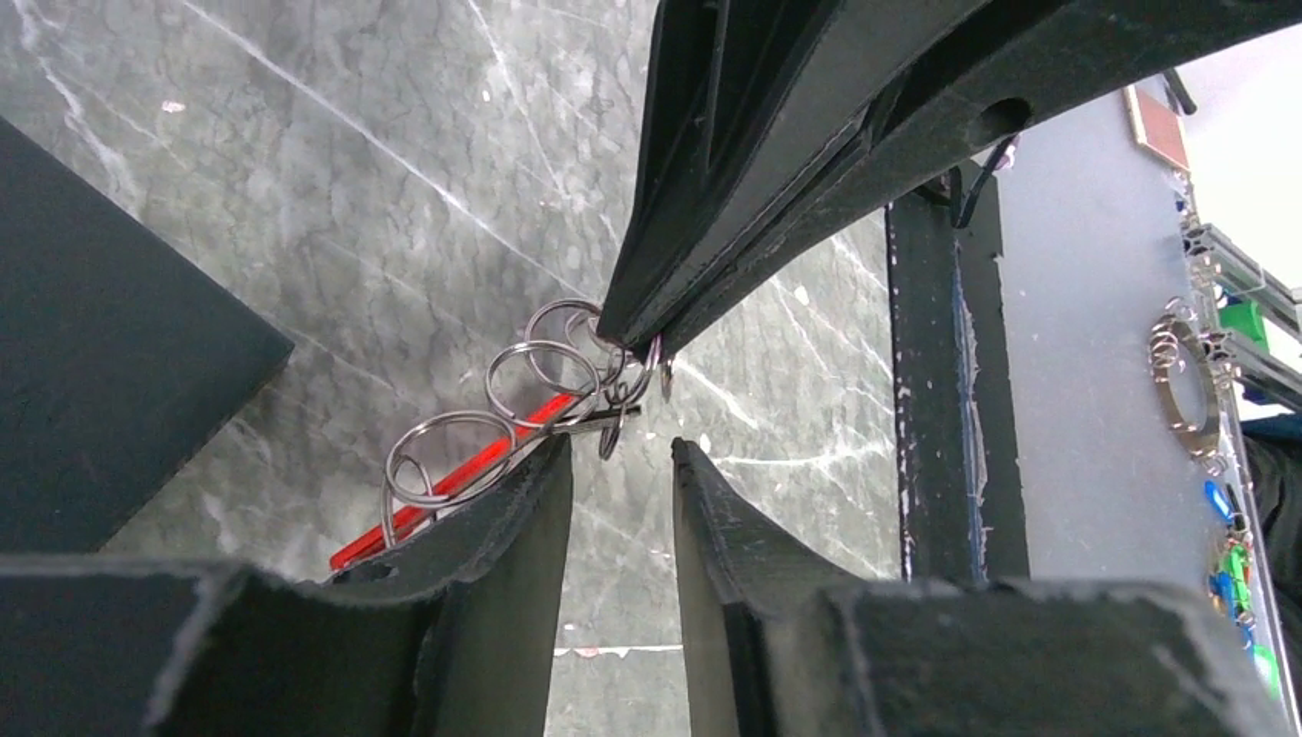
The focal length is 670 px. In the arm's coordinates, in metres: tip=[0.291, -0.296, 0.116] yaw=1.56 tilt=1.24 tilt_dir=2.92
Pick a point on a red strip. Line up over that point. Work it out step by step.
Red strip: at (409, 515)
Spot straight below the gripper: (478, 492)
Error right in the picture ≈ -0.024 m
Error up in the picture ≈ -0.009 m
Picture right, in the arm's axes = (cos(yaw), sin(yaw)) = (cos(1.56), sin(1.56)) = (0.011, 1.000)
Picture up, in the arm's axes = (-sin(yaw), cos(yaw)) = (-1.000, 0.011)
Move = error right × picture right + error up × picture up = -0.024 × (0.011, 1.000) + (-0.009) × (-1.000, 0.011) = (0.009, -0.024) m
New position = tip + move = (0.291, -0.296) + (0.009, -0.024) = (0.300, -0.320) m
Distance to move = √(0.009² + (-0.024)²) = 0.026 m
Lined up before the move (within 0.02 m)? 0.026 ≥ 0.02, so no
